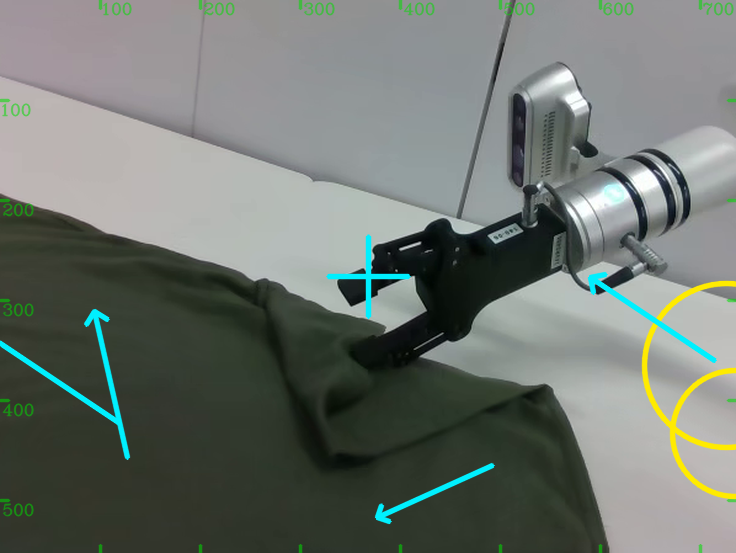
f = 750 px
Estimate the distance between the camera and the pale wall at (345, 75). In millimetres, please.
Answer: 850 millimeters.
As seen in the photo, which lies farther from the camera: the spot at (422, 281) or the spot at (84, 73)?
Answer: The spot at (84, 73).
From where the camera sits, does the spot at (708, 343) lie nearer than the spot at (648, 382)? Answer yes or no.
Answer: No.
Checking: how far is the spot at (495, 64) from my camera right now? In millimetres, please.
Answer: 793 millimeters.
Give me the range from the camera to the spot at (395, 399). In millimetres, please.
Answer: 462 millimeters.
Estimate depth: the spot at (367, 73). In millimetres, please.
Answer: 840 millimeters.
